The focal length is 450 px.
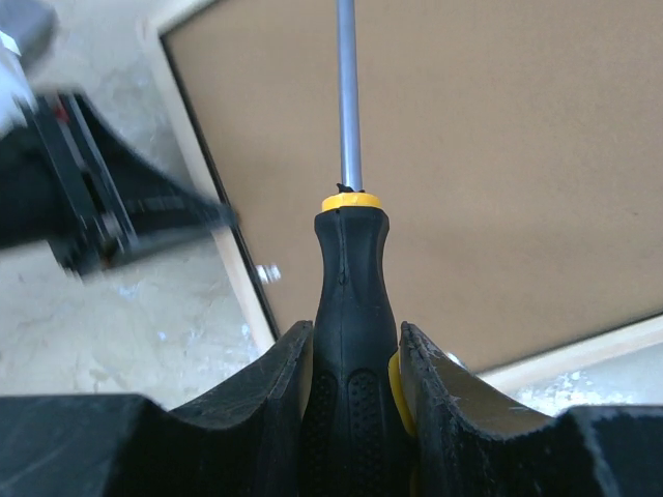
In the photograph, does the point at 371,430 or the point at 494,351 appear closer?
the point at 371,430

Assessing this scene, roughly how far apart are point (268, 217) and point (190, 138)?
0.090 m

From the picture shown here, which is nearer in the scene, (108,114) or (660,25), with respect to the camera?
(660,25)

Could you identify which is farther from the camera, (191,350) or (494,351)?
(191,350)

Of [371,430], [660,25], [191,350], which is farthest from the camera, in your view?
[191,350]

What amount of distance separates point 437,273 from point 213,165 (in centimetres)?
18.7

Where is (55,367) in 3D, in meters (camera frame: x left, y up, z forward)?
(0.239, -0.103, 0.405)

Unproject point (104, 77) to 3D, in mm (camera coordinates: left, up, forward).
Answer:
(184, 139, 378)

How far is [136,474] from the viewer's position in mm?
36

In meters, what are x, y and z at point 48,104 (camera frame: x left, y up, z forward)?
(0.151, 0.077, 0.251)

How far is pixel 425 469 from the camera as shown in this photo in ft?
0.289

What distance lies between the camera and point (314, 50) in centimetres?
32.0

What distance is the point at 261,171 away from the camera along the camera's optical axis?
335 millimetres

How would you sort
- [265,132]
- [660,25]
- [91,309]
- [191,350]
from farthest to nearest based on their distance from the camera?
[91,309] > [191,350] > [265,132] > [660,25]

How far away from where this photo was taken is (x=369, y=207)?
0.401 feet

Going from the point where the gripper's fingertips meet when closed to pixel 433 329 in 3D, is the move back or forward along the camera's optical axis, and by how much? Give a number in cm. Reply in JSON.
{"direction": "forward", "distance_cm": 14.2}

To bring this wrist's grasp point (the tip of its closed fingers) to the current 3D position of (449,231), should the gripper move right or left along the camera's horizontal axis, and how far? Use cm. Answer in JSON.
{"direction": "right", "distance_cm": 6.6}

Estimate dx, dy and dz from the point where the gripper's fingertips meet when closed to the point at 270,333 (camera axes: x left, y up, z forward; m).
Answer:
(0.053, -0.034, 0.184)

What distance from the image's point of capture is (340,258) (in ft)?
0.391

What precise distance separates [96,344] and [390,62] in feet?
1.066

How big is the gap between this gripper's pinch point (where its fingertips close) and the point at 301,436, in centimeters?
5.2

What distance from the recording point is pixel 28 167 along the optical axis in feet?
0.798

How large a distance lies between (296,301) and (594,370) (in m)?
0.200

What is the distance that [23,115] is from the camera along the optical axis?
0.816ft

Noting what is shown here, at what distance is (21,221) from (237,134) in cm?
15.2

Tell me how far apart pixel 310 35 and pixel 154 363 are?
27.9cm

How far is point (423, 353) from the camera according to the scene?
107mm
